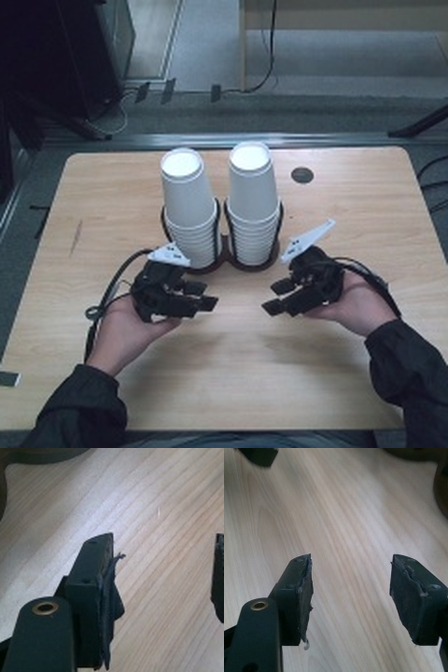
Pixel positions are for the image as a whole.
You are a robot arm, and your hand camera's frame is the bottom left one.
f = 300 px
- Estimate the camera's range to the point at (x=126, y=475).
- 20.1 centimeters.
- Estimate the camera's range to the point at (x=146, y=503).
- 19.6 centimeters.
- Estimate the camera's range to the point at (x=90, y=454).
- 20.2 centimeters.
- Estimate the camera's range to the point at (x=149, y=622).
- 16.7 centimeters.
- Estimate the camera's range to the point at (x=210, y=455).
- 22.4 centimeters.
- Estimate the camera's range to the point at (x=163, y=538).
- 18.8 centimeters.
